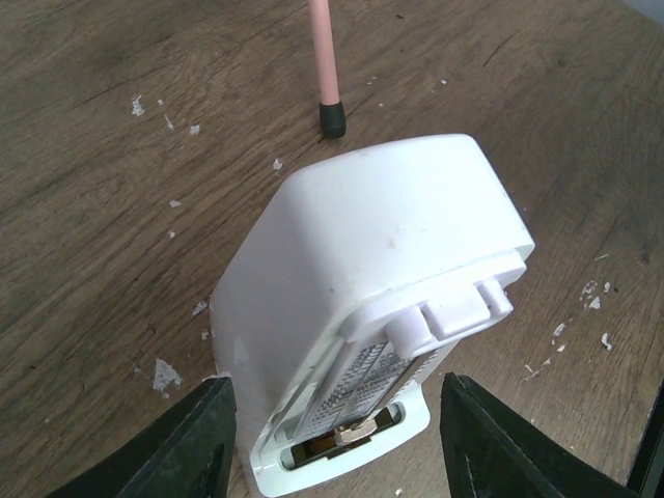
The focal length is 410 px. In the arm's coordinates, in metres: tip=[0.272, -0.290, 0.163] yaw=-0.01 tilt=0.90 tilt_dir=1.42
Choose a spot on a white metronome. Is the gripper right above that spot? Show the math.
White metronome: pixel (381, 256)
Going straight down, the gripper lands at: (338, 400)
Offset right in the image ≈ -0.001 m
Offset up in the image ≈ 0.016 m
Image right, in the arm's axes = (cos(yaw), sin(yaw)) = (cos(-0.01), sin(-0.01)) = (1.000, -0.010)
Image up, in the arm's axes = (-sin(yaw), cos(yaw)) = (0.010, 1.000)
Move = offset right × image right + offset up × image up = -0.001 × (1.000, -0.010) + 0.016 × (0.010, 1.000) = (-0.001, 0.016) m
Target = tip + move = (0.272, -0.290) + (-0.001, 0.016) = (0.271, -0.274) m
Length of the move = √((-0.001)² + 0.016²) = 0.016 m
Lined up (within 0.02 m)? 0.016 < 0.02, so yes
